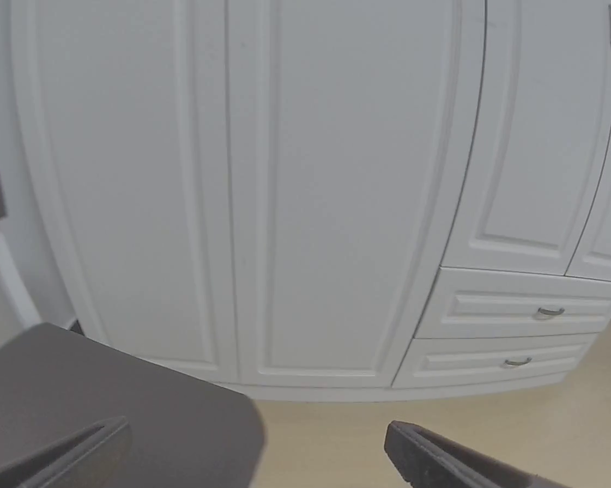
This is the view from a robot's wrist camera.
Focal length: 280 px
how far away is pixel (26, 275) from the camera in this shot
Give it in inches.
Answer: 20.3 in
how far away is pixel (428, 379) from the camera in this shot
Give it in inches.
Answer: 27.0 in
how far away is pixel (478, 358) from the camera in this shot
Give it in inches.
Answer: 26.5 in
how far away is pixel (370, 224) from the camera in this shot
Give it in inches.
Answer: 19.6 in
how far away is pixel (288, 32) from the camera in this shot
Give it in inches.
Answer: 14.4 in
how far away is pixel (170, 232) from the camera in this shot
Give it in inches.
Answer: 18.4 in
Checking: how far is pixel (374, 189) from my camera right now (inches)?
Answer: 18.6 in
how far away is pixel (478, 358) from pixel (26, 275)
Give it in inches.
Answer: 48.5 in
